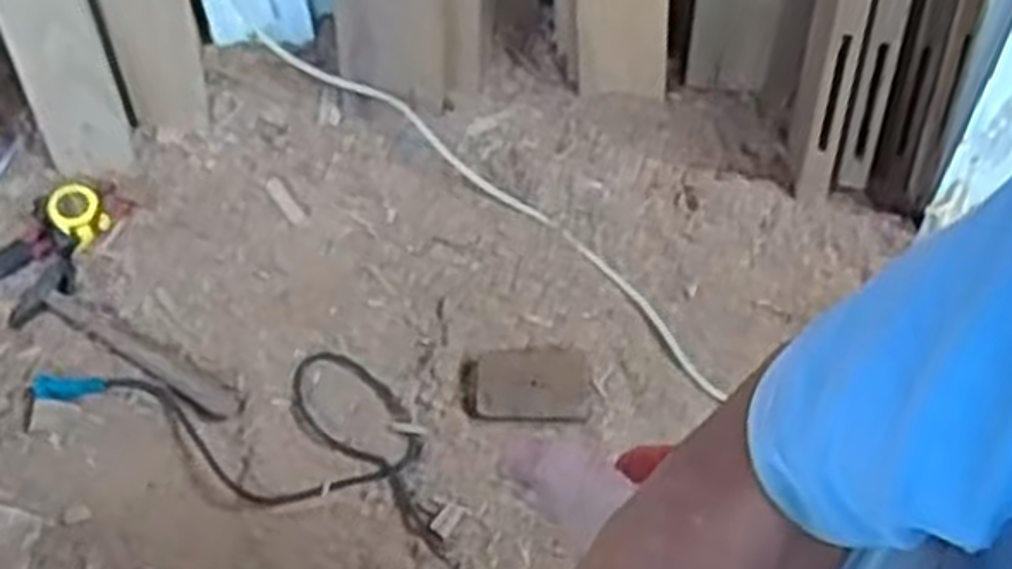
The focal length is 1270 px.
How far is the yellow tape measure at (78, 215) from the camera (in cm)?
148.8
